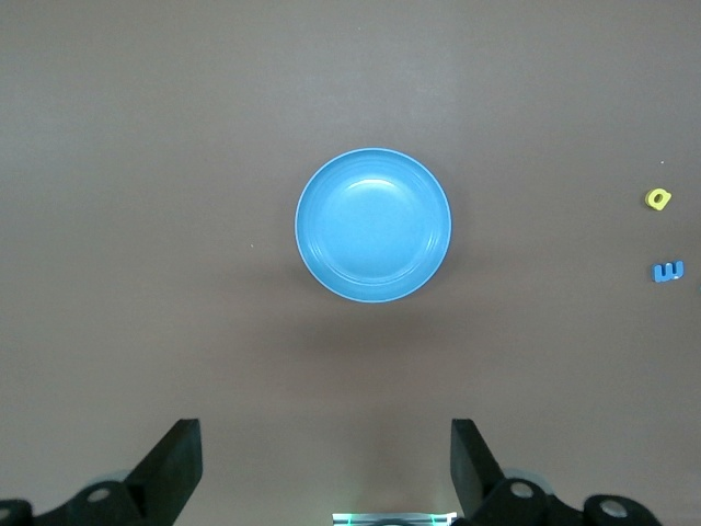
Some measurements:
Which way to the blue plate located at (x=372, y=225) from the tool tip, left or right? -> Right.
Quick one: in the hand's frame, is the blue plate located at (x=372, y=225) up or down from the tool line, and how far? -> Up: 8.3 cm.
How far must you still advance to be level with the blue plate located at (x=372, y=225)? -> About 40.0 cm.
